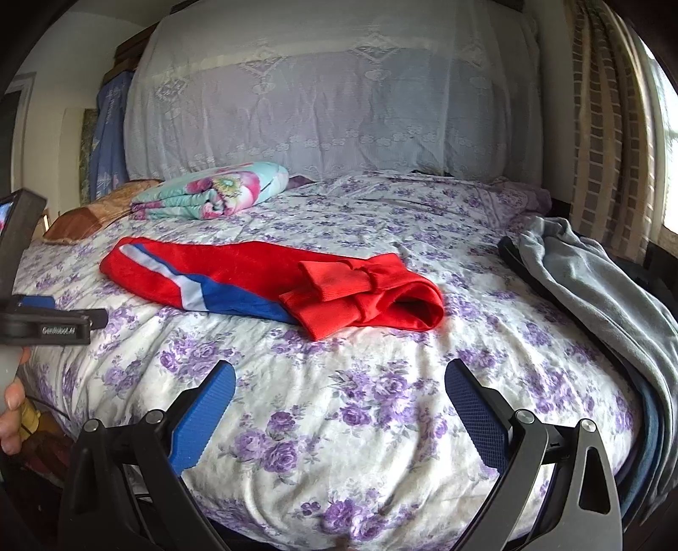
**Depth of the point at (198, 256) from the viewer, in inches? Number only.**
14.6

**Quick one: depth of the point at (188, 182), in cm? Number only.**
62.5

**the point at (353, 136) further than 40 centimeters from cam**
Yep

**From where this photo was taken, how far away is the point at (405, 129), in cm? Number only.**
78.5

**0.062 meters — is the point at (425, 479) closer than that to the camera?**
Nope

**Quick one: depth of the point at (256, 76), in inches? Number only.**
29.7

